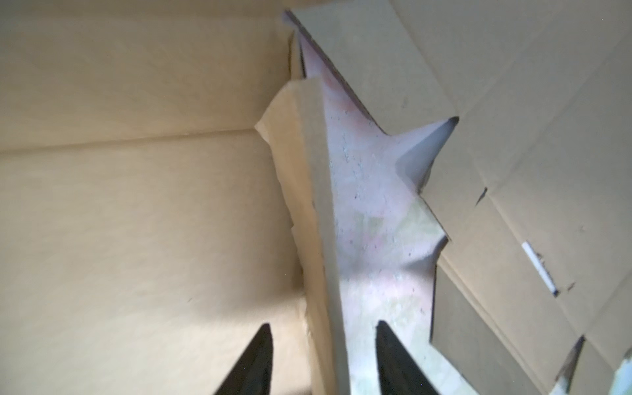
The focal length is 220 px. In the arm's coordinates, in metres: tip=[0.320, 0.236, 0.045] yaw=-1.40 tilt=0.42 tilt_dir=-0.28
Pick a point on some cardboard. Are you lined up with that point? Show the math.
Cardboard: pixel (530, 65)
Going straight down, the gripper lands at: (308, 300)
Offset right in the image ≈ 0.145 m
Offset up in the image ≈ 0.131 m
Image right, in the arm's axes = (cos(yaw), sin(yaw)) = (cos(-1.40), sin(-1.40)) = (0.170, -0.985)
Image up, in the arm's axes = (-sin(yaw), cos(yaw)) = (0.985, 0.170)
Move = offset right × image right + offset up × image up = 0.145 × (0.170, -0.985) + 0.131 × (0.985, 0.170) = (0.154, -0.121) m
Target = tip + move = (0.320, 0.236) + (0.154, -0.121) = (0.474, 0.115) m
Length of the move = √(0.154² + (-0.121)²) = 0.196 m
Lined up (within 0.02 m)? 0.196 ≥ 0.02, so no
